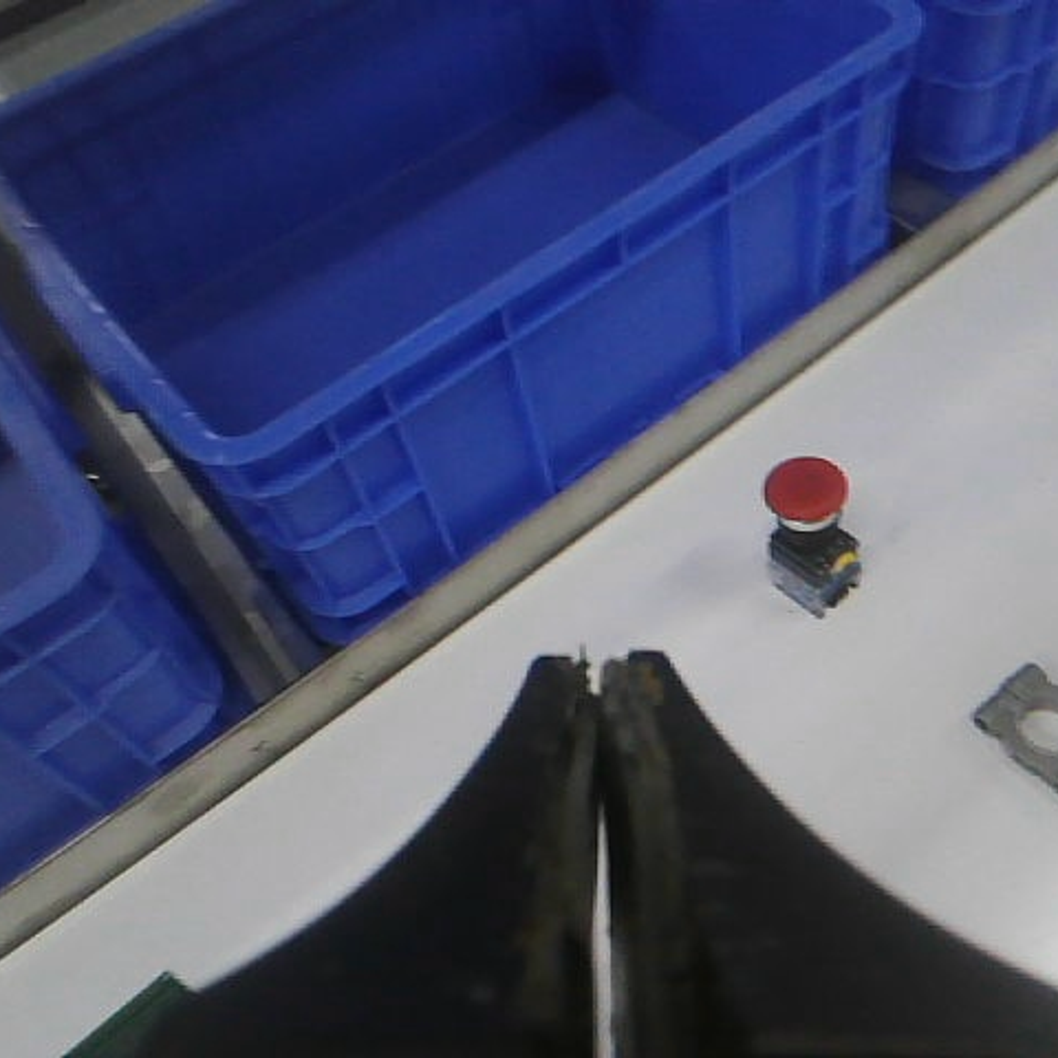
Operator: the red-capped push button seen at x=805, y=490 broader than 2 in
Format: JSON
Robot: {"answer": false}
